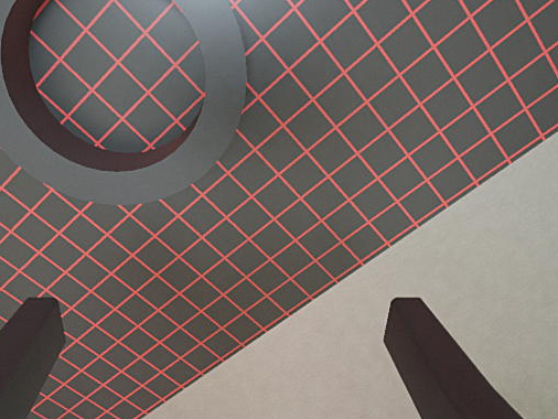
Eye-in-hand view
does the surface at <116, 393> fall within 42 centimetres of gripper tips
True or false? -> true
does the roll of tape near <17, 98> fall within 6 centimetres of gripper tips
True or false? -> false
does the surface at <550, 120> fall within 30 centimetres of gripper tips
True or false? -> true
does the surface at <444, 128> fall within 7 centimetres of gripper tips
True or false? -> false
